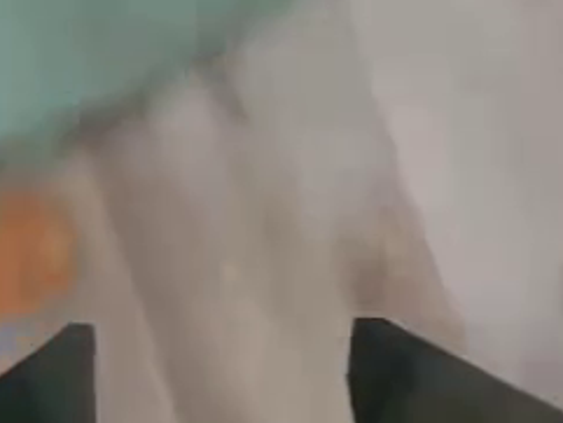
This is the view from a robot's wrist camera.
**Question:** The spot at (43, 386) and the spot at (131, 164): which of them is farther from the lens?
**Answer:** the spot at (131, 164)

**Question:** What's the depth to the spot at (496, 356)?
**Answer:** roughly 0.338 m

**Question:** What depth would a depth sensor at the camera report for the spot at (239, 405)?
**Answer:** roughly 0.341 m

**Question:** Could you estimate how far the spot at (274, 316) is from the camera?
**Answer:** roughly 0.340 m

**Question:** distance camera the spot at (402, 150)
**Answer:** roughly 0.339 m

**Question:** please estimate depth for the spot at (131, 220)
**Answer:** roughly 0.341 m

